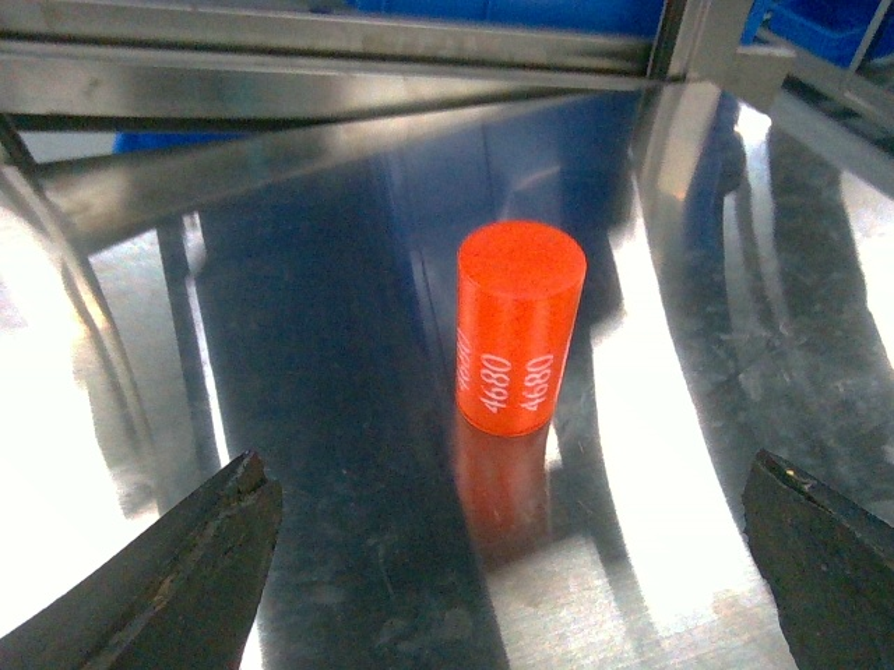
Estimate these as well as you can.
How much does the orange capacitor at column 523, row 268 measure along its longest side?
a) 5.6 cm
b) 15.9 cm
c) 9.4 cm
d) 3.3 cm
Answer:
c)
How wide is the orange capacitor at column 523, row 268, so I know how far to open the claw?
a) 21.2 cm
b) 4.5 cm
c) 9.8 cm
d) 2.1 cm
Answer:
b)
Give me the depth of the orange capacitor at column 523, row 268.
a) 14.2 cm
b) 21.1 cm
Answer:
b)
